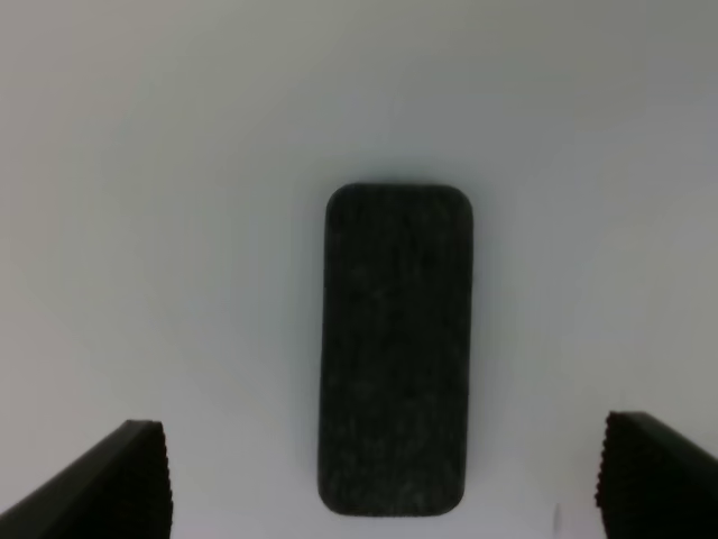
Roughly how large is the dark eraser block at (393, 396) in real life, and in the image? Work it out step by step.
Physical size ≈ 12.1 cm
Edge pixels: (390, 515), (400, 184)
Apparent size = √((400 - 390)² + (515 - 184)²) = 331 px
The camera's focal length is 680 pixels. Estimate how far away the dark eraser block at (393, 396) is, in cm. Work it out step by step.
Distance from the camera = focal length · physical size / apparent size = 680 · 12.1 / 331 = 24.9 cm
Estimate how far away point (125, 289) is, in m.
0.264
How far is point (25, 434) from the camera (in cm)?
26.4
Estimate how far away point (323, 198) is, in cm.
26.4
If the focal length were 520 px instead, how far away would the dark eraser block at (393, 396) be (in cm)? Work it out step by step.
Distance from the camera = focal length · physical size / apparent size = 520 · 12.1 / 331 = 19.0 cm
